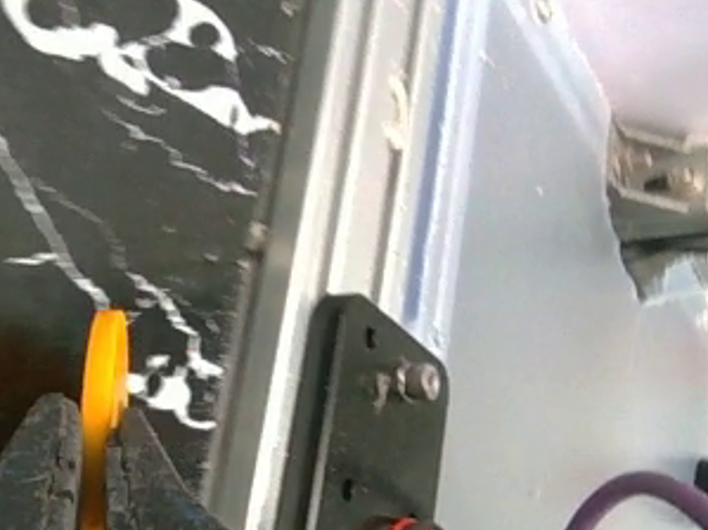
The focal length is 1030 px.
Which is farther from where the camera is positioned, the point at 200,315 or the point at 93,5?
the point at 200,315

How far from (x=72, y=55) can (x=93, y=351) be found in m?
0.069

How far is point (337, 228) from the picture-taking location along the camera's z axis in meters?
0.284

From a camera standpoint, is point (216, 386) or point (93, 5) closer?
point (93, 5)

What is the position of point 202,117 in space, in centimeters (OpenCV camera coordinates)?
(-3.3, -3.3, 22.5)

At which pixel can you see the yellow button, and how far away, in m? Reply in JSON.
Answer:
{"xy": [103, 351], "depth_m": 0.147}

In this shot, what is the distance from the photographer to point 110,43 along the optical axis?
0.650 feet

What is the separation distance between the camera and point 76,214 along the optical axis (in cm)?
18.6

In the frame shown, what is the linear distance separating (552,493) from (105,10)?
0.973ft

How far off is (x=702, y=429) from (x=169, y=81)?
556mm

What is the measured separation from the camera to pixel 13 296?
0.558 ft

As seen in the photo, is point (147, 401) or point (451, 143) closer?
point (147, 401)

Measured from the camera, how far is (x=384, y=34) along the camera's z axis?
0.318 metres

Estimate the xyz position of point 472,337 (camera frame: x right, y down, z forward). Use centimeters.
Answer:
(3.7, 2.4, 35.7)

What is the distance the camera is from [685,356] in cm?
65.5

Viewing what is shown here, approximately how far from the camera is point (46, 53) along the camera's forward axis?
18.2cm

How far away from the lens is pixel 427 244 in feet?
1.081

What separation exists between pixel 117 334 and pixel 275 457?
0.101 metres
